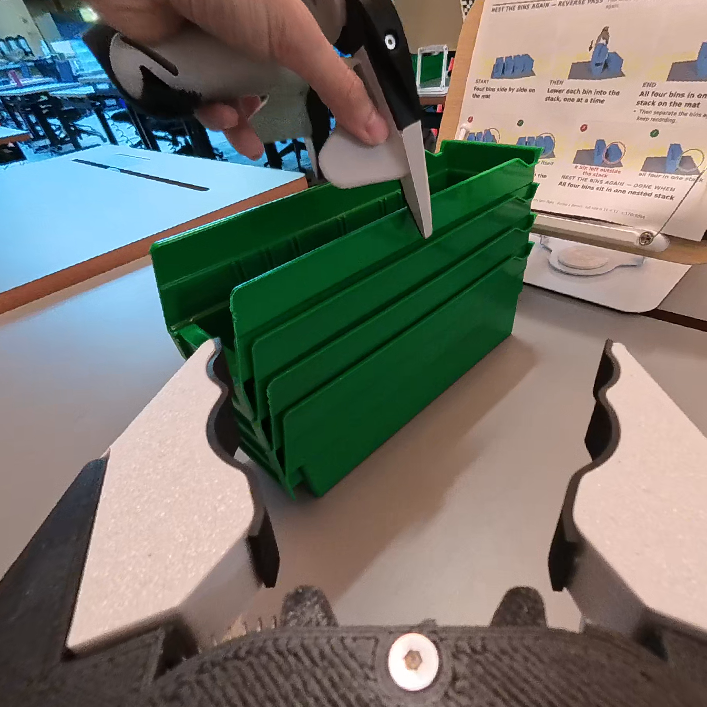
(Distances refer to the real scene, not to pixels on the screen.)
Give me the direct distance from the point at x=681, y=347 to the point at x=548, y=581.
11.0 inches
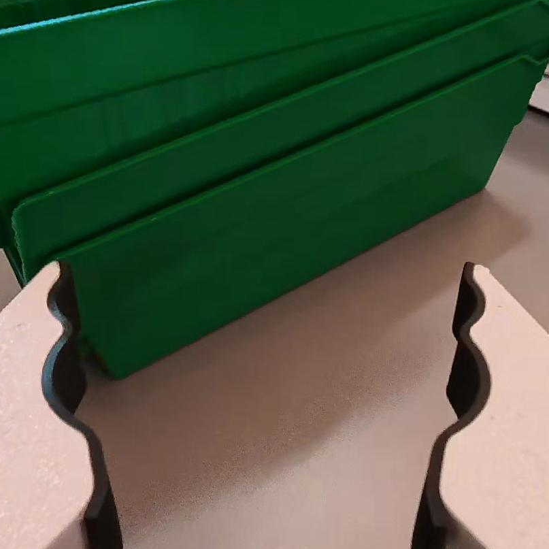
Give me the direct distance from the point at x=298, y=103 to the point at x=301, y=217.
2.5 inches
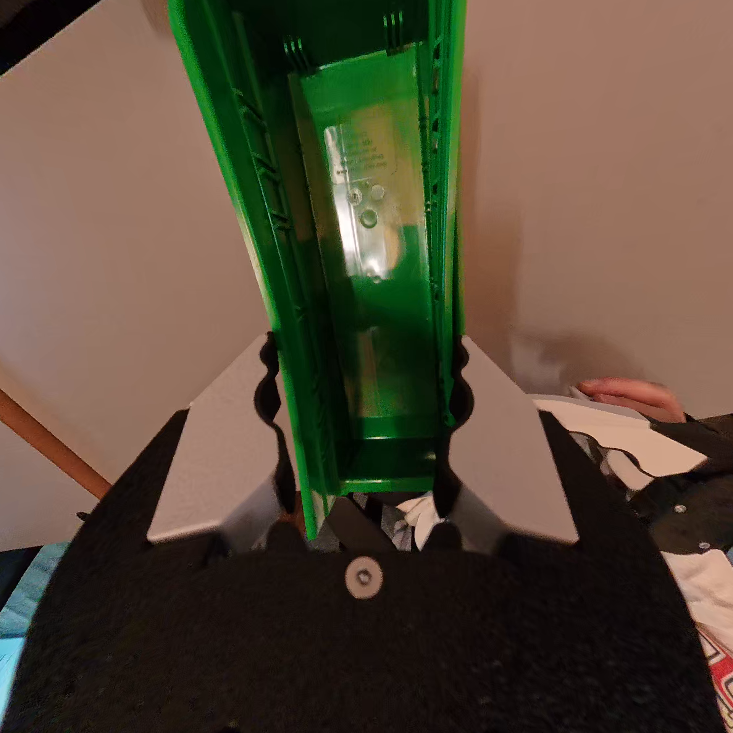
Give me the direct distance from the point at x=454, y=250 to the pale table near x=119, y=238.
14.9 inches
